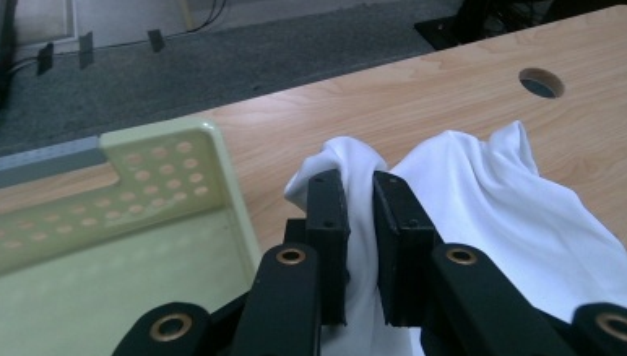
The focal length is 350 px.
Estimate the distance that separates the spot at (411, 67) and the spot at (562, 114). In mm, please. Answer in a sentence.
The actual distance between the spot at (411, 67) and the spot at (562, 114) is close to 161 mm.
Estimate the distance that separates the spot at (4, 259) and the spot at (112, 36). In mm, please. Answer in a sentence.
The actual distance between the spot at (4, 259) and the spot at (112, 36) is close to 1492 mm.
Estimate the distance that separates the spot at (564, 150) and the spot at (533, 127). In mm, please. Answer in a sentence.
The actual distance between the spot at (564, 150) and the spot at (533, 127) is close to 34 mm.
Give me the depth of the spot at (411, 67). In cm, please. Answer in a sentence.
From the viewpoint of this photo, the spot at (411, 67) is 38.2 cm away.
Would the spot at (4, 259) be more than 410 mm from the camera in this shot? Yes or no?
No.
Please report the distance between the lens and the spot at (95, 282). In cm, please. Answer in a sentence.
The z-distance from the camera to the spot at (95, 282) is 23.8 cm.
